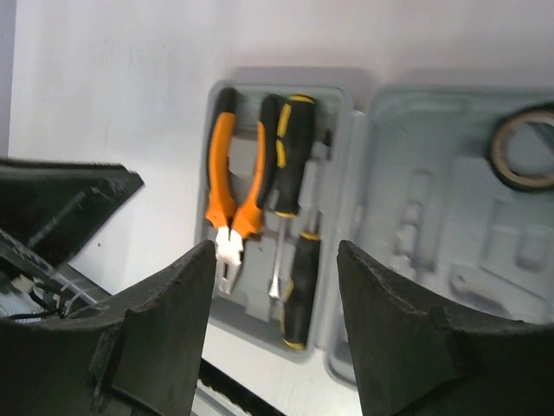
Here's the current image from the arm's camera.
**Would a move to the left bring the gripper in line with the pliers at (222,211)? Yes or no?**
yes

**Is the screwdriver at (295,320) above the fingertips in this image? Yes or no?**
no

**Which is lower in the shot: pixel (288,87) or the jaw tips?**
the jaw tips

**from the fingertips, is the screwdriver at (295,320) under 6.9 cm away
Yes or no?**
no

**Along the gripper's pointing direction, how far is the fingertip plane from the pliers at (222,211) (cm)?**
8.4 cm

